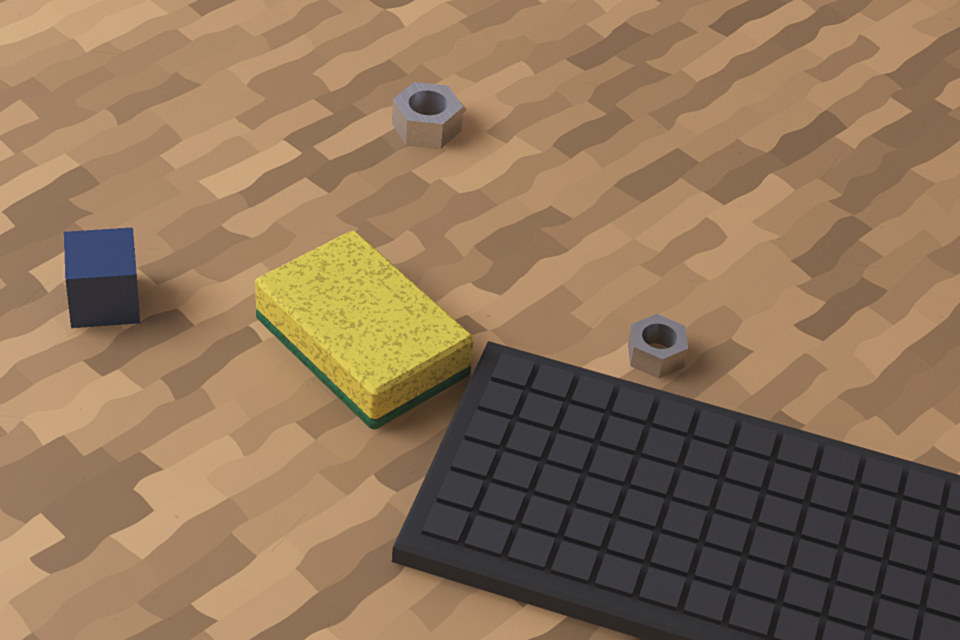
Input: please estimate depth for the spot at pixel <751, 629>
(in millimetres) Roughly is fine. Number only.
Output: 793
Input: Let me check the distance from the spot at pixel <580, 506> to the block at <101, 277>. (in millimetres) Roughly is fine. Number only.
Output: 244
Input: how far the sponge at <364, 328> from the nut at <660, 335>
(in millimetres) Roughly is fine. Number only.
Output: 144
